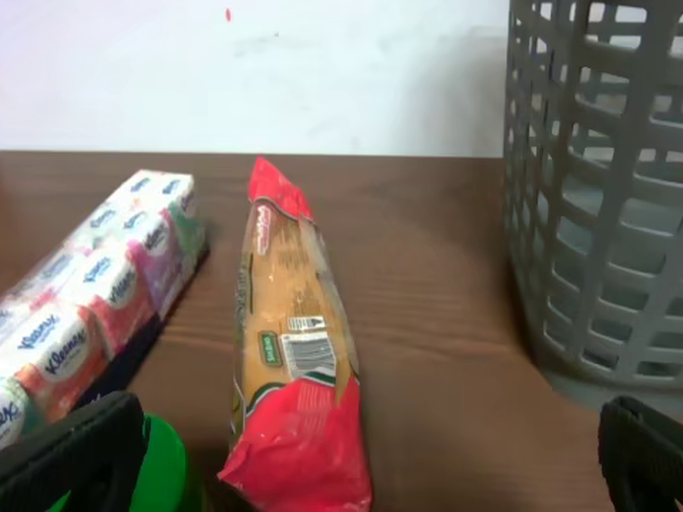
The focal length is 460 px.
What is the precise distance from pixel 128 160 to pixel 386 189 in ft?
1.131

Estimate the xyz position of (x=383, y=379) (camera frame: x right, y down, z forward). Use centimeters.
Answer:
(2.7, 7.9, 29.7)

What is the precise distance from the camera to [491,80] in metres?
0.534

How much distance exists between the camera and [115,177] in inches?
22.76

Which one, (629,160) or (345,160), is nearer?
(629,160)

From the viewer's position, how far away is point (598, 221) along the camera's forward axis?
0.193 meters

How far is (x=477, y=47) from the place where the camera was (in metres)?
0.517

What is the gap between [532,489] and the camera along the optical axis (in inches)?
9.08

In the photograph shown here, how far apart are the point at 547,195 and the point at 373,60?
38.3 cm

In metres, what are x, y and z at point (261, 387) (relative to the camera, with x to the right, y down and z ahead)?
(-0.040, 0.066, 0.234)

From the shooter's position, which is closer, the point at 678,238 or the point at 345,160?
the point at 678,238

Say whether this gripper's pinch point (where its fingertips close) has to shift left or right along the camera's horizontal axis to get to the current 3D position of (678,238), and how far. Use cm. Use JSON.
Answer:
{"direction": "right", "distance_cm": 13.0}

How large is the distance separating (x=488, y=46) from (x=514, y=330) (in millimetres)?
351

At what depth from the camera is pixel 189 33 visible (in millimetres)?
552

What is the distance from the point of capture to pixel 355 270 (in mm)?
397

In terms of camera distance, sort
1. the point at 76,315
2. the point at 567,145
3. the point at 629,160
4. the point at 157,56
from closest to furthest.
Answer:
the point at 629,160 → the point at 567,145 → the point at 76,315 → the point at 157,56

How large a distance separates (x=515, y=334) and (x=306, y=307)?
5.95 inches

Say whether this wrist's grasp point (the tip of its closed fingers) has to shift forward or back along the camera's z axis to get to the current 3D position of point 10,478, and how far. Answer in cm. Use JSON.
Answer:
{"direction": "back", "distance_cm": 2.9}

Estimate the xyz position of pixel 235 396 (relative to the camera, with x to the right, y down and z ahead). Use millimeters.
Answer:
(-57, 76, 256)

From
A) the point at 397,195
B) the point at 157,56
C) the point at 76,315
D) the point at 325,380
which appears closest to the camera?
the point at 325,380

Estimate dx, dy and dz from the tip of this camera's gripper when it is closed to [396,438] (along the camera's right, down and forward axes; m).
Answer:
(0.026, 0.070, 0.166)

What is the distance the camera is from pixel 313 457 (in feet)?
0.678

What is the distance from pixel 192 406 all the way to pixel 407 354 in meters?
0.140

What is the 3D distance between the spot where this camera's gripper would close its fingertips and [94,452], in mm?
50

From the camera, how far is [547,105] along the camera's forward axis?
8.27 inches

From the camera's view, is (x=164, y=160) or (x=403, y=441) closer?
(x=403, y=441)

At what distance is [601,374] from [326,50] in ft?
1.499
